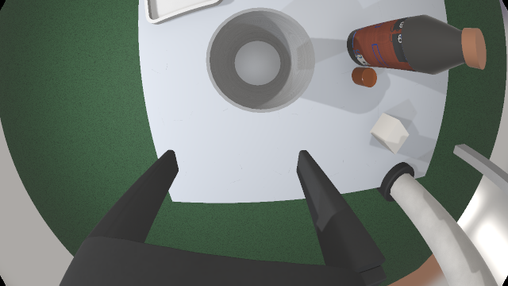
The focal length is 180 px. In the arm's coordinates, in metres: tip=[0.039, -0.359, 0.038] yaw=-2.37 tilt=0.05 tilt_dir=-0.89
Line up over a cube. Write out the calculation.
Cube: at (390, 133)
Spot straight below the gripper: (243, 111)
Gap right in the picture ≈ 0.211 m
Gap up in the picture ≈ -0.013 m
Picture right, in the arm's axes = (cos(yaw), sin(yaw)) = (cos(-2.37), sin(-2.37)) = (-0.717, -0.697)
Picture up, in the arm's axes = (-sin(yaw), cos(yaw)) = (0.697, -0.717)
Move = gap right × picture right + gap up × picture up = 0.211 × (-0.717, -0.697) + (-0.013) × (0.697, -0.717) = (-0.160, -0.138) m
New position = tip + move = (0.039, -0.359) + (-0.160, -0.138) = (-0.121, -0.497) m
Length of the move = √((-0.160)² + (-0.138)²) = 0.211 m
Already lined up (within 0.02 m)? 0.211 ≥ 0.02, so no
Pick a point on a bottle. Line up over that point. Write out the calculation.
Bottle: at (415, 46)
Spot straight below the gripper: (243, 111)
Gap right in the picture ≈ 0.143 m
Gap up in the picture ≈ 0.094 m
Picture right, in the arm's axes = (cos(yaw), sin(yaw)) = (cos(-2.37), sin(-2.37)) = (-0.717, -0.697)
Picture up, in the arm's axes = (-sin(yaw), cos(yaw)) = (0.697, -0.717)
Move = gap right × picture right + gap up × picture up = 0.143 × (-0.717, -0.697) + 0.094 × (0.697, -0.717) = (-0.037, -0.167) m
New position = tip + move = (0.039, -0.359) + (-0.037, -0.167) = (0.002, -0.526) m
Length of the move = √((-0.037)² + (-0.167)²) = 0.171 m
Already lined up (within 0.02 m)? 0.171 ≥ 0.02, so no
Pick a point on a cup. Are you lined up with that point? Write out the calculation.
Cup: at (260, 59)
Spot straight below the gripper: (243, 111)
Gap right in the picture ≈ 0.022 m
Gap up in the picture ≈ 0.067 m
Picture right, in the arm's axes = (cos(yaw), sin(yaw)) = (cos(-2.37), sin(-2.37)) = (-0.717, -0.697)
Picture up, in the arm's axes = (-sin(yaw), cos(yaw)) = (0.697, -0.717)
Move = gap right × picture right + gap up × picture up = 0.022 × (-0.717, -0.697) + 0.067 × (0.697, -0.717) = (0.031, -0.063) m
New position = tip + move = (0.039, -0.359) + (0.031, -0.063) = (0.070, -0.422) m
Length of the move = √(0.031² + (-0.063)²) = 0.070 m
Lined up (within 0.02 m)? 0.070 ≥ 0.02, so no
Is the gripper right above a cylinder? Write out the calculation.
Cylinder: at (364, 76)
Spot straight below the gripper: (243, 111)
Gap right in the picture ≈ 0.155 m
Gap up in the picture ≈ 0.059 m
Picture right, in the arm's axes = (cos(yaw), sin(yaw)) = (cos(-2.37), sin(-2.37)) = (-0.717, -0.697)
Picture up, in the arm's axes = (-sin(yaw), cos(yaw)) = (0.697, -0.717)
Move = gap right × picture right + gap up × picture up = 0.155 × (-0.717, -0.697) + 0.059 × (0.697, -0.717) = (-0.070, -0.150) m
New position = tip + move = (0.039, -0.359) + (-0.070, -0.150) = (-0.031, -0.509) m
Length of the move = √((-0.070)² + (-0.150)²) = 0.166 m
Lined up (within 0.02 m)? 0.166 ≥ 0.02, so no
